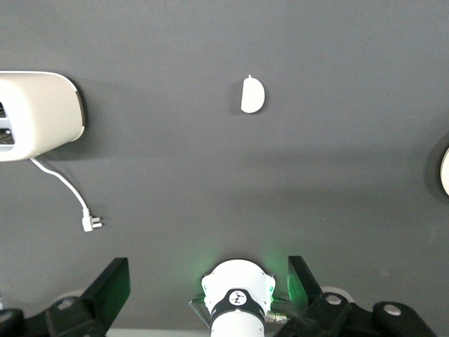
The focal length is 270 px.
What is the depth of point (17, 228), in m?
0.679
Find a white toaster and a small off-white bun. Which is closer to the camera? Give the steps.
White toaster: at (39, 113), depth ≈ 42.7 cm
Small off-white bun: at (251, 95), depth ≈ 50.8 cm
Compare the depths: 42.7 < 50.8
Closer to the camera: white toaster
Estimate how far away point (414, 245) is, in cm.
64.2
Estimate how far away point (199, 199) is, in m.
0.624
